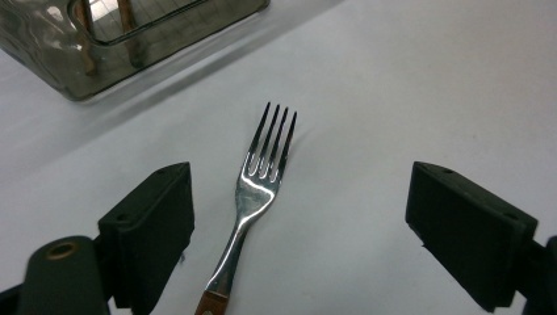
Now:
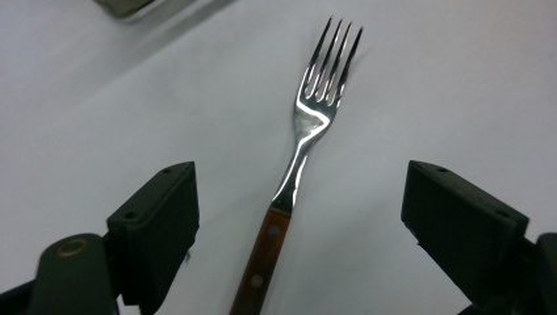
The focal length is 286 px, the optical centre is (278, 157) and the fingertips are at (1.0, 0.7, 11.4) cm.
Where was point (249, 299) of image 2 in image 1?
out of view
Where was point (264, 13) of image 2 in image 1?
[212, 98]
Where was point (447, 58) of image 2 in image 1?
[381, 138]
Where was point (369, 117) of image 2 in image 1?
[312, 193]
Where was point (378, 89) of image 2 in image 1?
[319, 166]
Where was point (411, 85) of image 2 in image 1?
[350, 163]
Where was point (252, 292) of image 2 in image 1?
out of view
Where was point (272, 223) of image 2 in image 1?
[206, 309]
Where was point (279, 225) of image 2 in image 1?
[213, 310]
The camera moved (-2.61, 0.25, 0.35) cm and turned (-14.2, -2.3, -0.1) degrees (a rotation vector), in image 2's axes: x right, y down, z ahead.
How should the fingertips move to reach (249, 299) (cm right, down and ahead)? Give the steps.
Same point in image 1: out of view, so can't triangulate
Estimated depth ~ 14.8 cm
Right of the camera = (x - centre x) * depth / focal length = (249 - 278) * 14.8 / 286 = -1.5 cm
Down from the camera = (y - centre y) * depth / focal length = (299 - 157) * 14.8 / 286 = 7.3 cm
Offset = (right, down, depth) - fingertips = (-1.5, 7.3, 14.8) - (1.0, 0.7, 11.4) = (-2.5, 6.6, 3.4) cm
Between the fingers? no
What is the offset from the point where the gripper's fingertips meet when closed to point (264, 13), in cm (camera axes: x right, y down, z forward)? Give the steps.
Same point in image 1: (212, 98)
Lens distortion: small
With the camera's turn undone = (212, 98) rotated by (14.2, 2.3, 0.1) degrees = (219, 19)
Parallax in x = 219 - 264 = -45 px
Pixels from centre = 219 - 278 = -59 px
Depth = (focal length * move right - pixels from centre * move ahead) / parallax = (286 * (-2.61) - (-59) * 0.35) / (-45) = (-746.46 - (-20.65)) / (-45) = -725.81 / (-45) = 16.1 cm
Right of the camera = (x - centre x) * depth / focal length = (264 - 278) * 16.1 / 286 = -0.8 cm
Down from the camera = (y - centre y) * depth / focal length = (13 - 157) * 16.1 / 286 = -8.1 cm
Offset = (right, down, depth) - fingertips = (-0.8, -8.1, 16.1) - (1.0, 0.7, 11.4) = (-1.8, -8.8, 4.7) cm
Between the fingers? no
